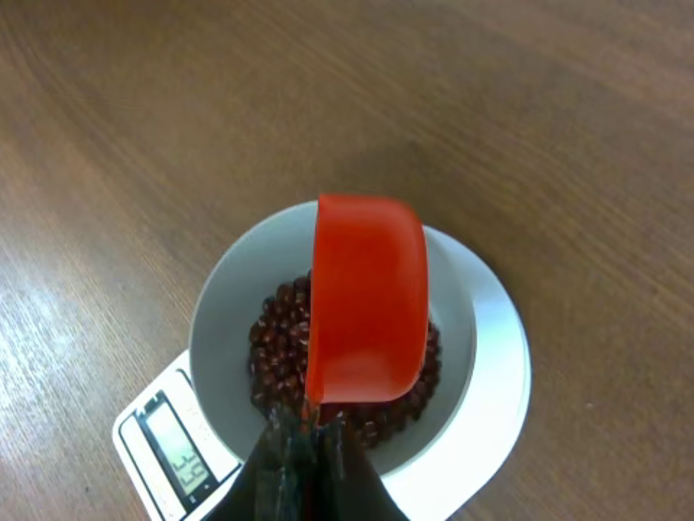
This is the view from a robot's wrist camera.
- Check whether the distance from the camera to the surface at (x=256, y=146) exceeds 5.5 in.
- Yes
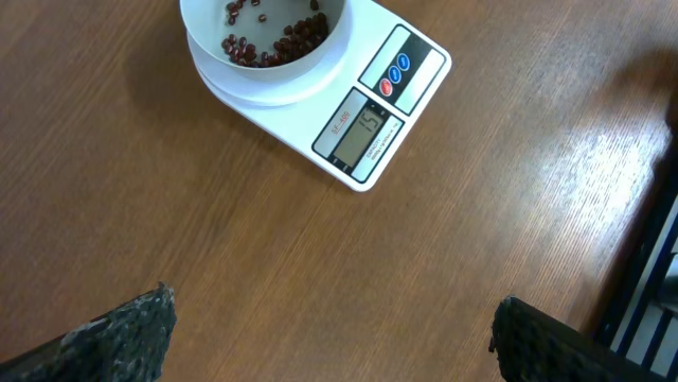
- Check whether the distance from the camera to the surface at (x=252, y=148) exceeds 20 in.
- No
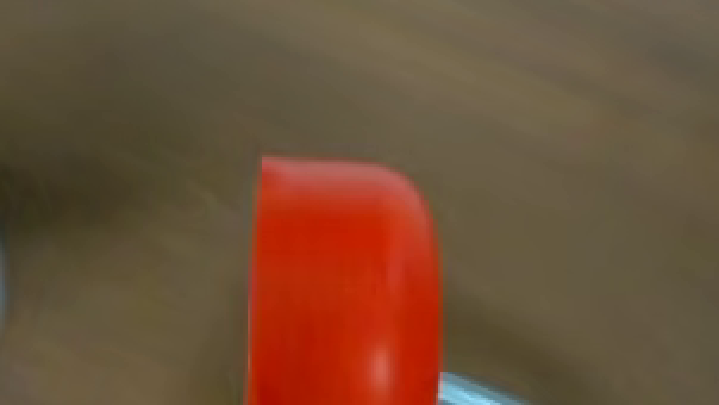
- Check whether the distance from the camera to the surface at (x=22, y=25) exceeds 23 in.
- No
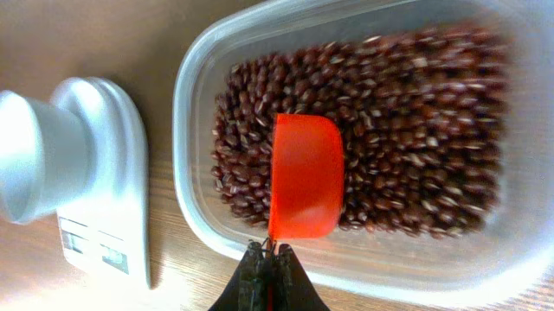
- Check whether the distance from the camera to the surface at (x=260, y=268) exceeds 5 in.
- No
